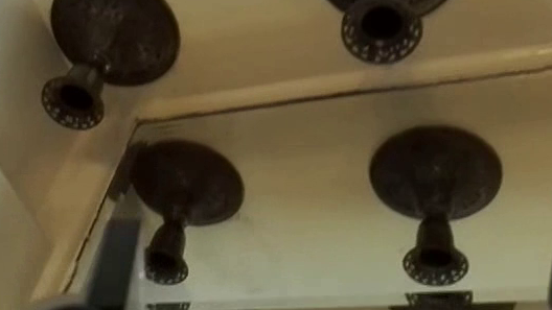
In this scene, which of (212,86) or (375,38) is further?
(212,86)

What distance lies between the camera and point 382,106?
1.757 ft

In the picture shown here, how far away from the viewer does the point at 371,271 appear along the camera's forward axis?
2.128 ft

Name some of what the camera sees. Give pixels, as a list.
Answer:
- mirror (309, 219)

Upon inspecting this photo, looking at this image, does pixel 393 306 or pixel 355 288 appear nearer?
pixel 393 306

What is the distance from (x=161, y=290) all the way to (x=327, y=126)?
0.620 feet

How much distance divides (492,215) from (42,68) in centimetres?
34.7

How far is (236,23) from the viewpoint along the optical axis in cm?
51.1

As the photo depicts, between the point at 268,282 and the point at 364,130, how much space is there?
18.8 cm

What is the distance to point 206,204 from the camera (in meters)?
0.60

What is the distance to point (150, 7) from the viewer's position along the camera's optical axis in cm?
50.5

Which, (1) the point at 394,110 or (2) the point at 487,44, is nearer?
(2) the point at 487,44

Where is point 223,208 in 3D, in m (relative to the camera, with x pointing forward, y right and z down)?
(0.614, -0.043, 0.043)

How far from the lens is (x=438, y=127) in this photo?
541 millimetres

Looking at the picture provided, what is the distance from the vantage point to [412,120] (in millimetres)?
539

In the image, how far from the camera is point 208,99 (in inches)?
21.74

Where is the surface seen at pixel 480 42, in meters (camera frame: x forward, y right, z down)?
(0.497, 0.128, -0.072)

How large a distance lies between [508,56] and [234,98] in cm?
18.3
